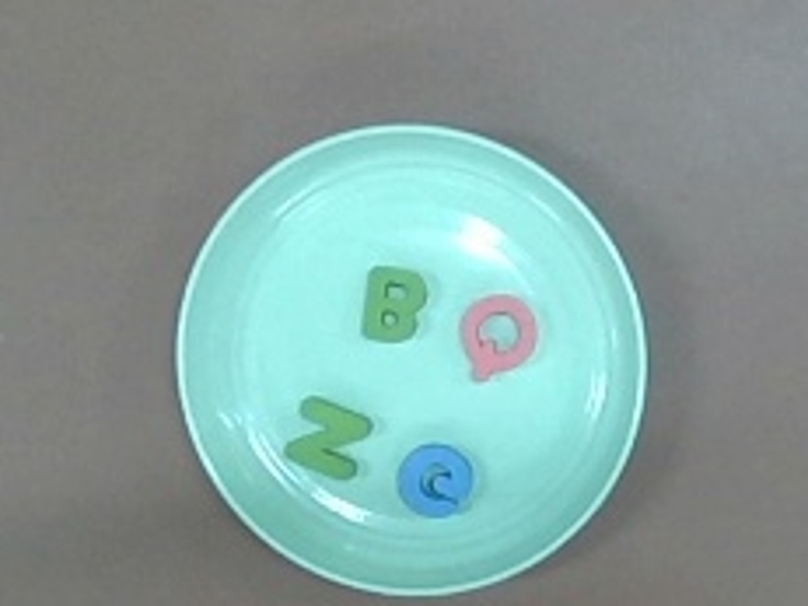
**I need the width of the green plate at <407, 320>.**
19.7 centimetres.

**How far does the camera sit from the green plate at <407, 320>?**
58.8 centimetres.

